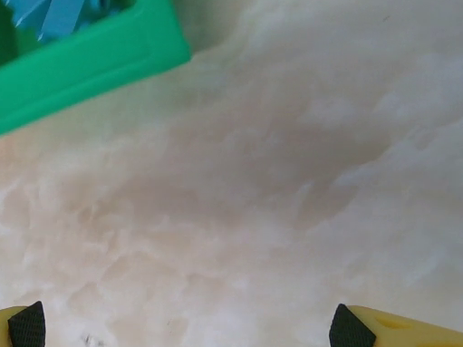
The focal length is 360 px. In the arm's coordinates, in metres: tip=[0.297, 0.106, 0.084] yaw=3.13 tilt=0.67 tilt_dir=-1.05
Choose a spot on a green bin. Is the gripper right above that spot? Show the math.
Green bin: pixel (75, 68)
Where the gripper would land: (245, 283)
Gap right in the picture ≈ -0.065 m
Gap up in the picture ≈ 0.096 m
Picture right, in the arm's axes = (cos(yaw), sin(yaw)) = (cos(3.13), sin(3.13)) = (-1.000, 0.012)
Picture up, in the arm's axes = (-sin(yaw), cos(yaw)) = (-0.012, -1.000)
Move = gap right × picture right + gap up × picture up = -0.065 × (-1.000, 0.012) + 0.096 × (-0.012, -1.000) = (0.064, -0.097) m
New position = tip + move = (0.297, 0.106) + (0.064, -0.097) = (0.361, 0.009) m
Distance to move = √(0.064² + (-0.097)²) = 0.116 m
Lined up (within 0.02 m)? 0.116 ≥ 0.02, so no
